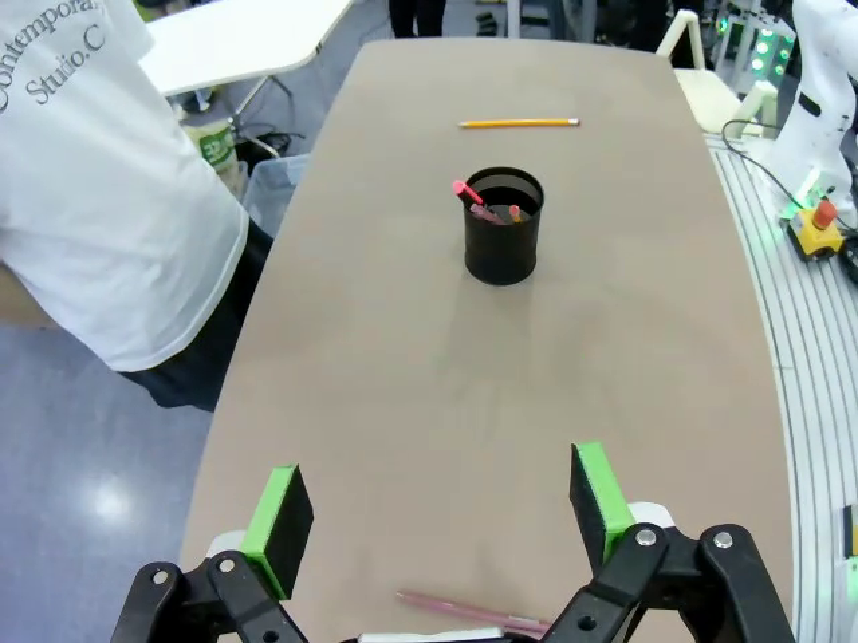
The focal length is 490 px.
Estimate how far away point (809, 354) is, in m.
0.587
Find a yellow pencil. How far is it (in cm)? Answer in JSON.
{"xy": [511, 121], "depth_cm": 66.7}
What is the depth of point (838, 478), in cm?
48.7
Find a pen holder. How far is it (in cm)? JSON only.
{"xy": [499, 251], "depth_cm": 48.2}
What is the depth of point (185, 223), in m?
0.610
